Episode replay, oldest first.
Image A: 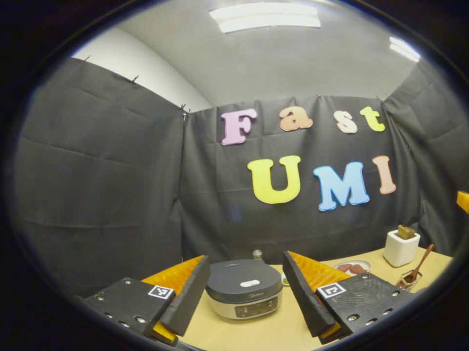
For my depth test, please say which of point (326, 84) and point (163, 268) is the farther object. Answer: point (326, 84)
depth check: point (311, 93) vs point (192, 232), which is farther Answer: point (311, 93)
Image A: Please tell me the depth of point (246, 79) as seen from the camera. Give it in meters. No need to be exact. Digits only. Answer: 2.6
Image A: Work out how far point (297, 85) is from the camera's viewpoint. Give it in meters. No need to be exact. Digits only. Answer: 2.5
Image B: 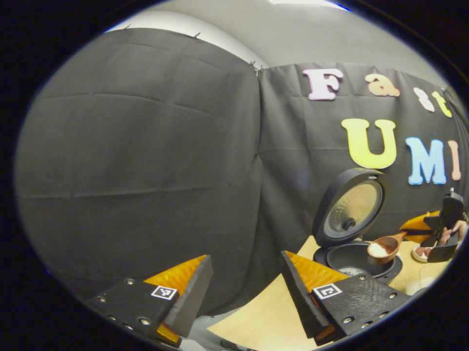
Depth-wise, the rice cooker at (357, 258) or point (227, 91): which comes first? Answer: rice cooker at (357, 258)
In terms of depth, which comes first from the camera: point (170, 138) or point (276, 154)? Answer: point (170, 138)
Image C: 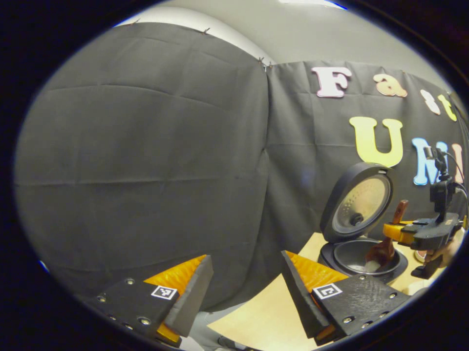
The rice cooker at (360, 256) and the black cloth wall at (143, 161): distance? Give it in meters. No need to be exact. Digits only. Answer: 0.8
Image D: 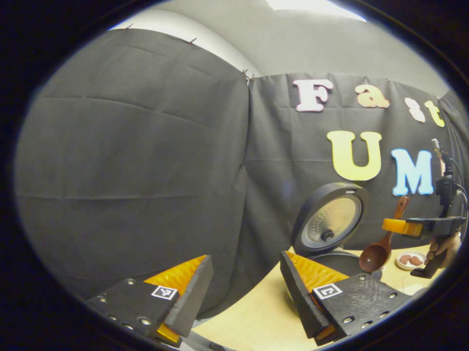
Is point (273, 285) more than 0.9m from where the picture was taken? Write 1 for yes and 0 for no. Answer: 0
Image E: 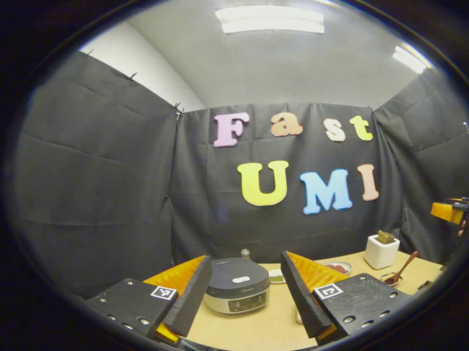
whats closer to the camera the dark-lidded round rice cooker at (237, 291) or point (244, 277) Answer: dark-lidded round rice cooker at (237, 291)
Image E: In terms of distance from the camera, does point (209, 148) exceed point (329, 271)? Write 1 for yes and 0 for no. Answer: 1
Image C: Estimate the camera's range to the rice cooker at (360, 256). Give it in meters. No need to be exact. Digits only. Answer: 0.3
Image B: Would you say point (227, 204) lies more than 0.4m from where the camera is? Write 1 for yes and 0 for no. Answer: 1
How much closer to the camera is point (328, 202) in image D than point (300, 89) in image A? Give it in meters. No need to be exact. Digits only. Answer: 2.2
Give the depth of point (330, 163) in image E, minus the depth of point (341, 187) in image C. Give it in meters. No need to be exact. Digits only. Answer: 0.7
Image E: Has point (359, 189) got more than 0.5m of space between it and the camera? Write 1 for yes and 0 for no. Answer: 1
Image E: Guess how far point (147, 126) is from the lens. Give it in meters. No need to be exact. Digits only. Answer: 1.0
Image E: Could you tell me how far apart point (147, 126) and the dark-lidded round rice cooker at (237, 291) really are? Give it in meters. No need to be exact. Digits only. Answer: 1.3
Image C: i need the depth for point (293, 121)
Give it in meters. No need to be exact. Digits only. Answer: 0.9
